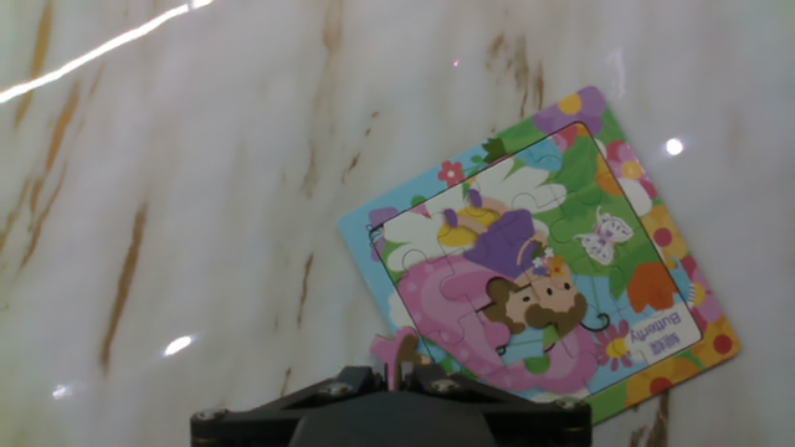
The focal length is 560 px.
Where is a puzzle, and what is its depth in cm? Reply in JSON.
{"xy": [534, 277], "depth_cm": 27.9}
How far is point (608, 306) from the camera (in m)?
0.28
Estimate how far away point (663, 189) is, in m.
0.28
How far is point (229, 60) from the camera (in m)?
0.30
